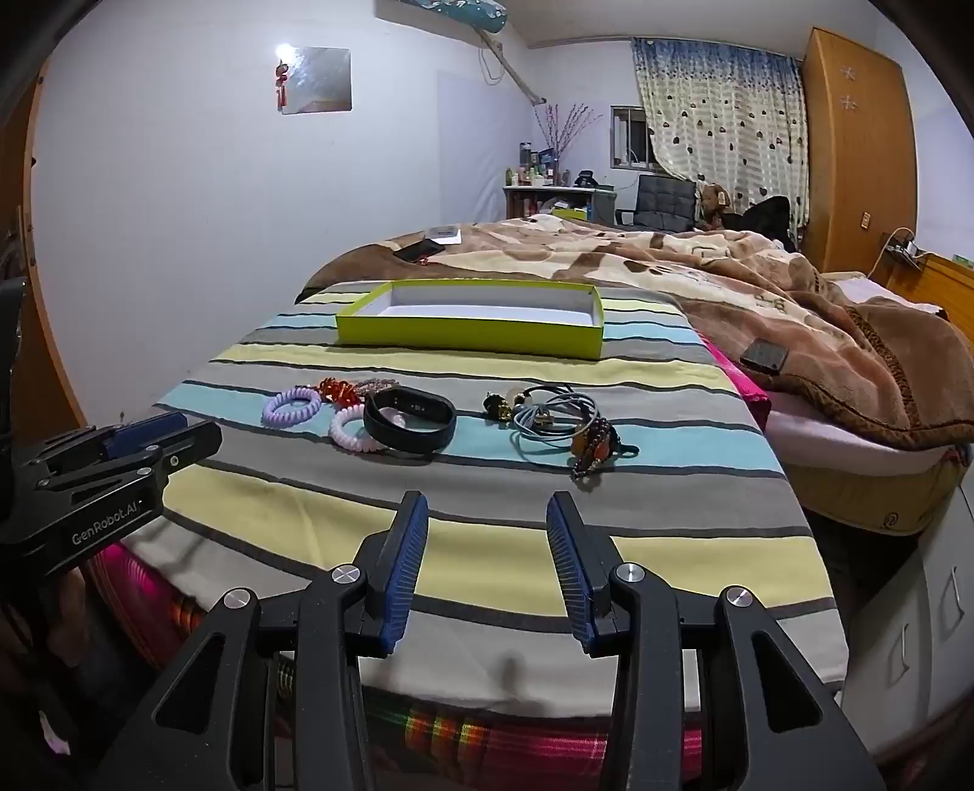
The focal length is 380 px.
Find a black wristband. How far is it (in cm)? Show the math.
Position in the image: (431, 407)
Edge pixels: (364, 409), (454, 431)
Size in pixels = sqrt((454 - 364)^2 + (431 - 409)^2) = 93 px
True size: about 6.2 cm
Depth = focal length * true size / size in pixels = 380 * 6.2 / 93 = 25.3 cm
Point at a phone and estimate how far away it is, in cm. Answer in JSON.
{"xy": [766, 358], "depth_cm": 50.9}
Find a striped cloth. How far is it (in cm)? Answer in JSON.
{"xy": [705, 509], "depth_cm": 18.1}
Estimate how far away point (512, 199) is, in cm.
257.7
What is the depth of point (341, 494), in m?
0.20
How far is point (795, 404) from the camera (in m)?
0.44
